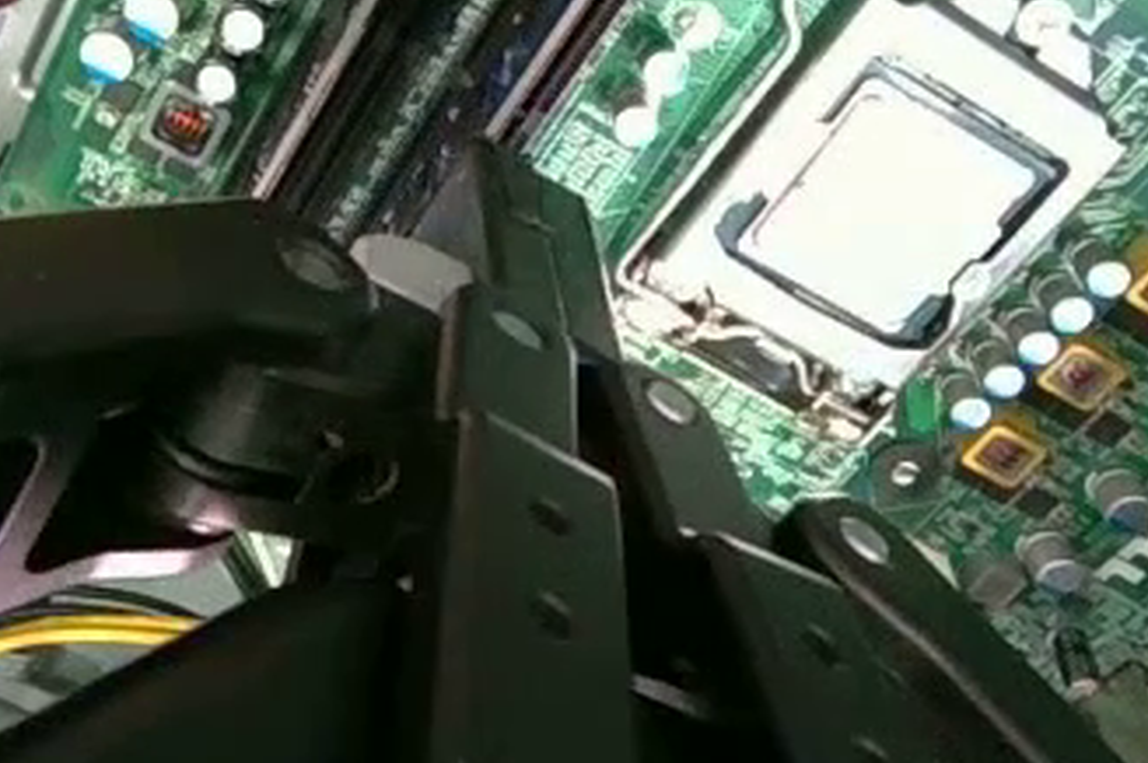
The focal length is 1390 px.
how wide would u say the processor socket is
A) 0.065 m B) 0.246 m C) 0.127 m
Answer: A
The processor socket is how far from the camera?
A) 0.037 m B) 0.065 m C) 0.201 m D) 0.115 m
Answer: C
